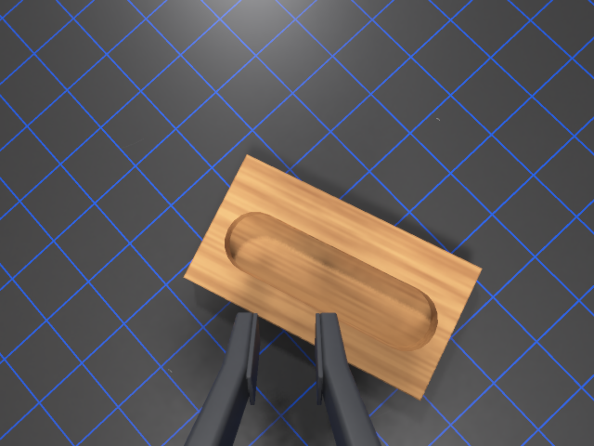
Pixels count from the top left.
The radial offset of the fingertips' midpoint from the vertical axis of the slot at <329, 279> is 2 cm.
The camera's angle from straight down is 6°.
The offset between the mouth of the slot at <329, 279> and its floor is 1 cm.
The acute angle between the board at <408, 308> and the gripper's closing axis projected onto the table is 27°.
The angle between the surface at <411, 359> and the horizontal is 0°.
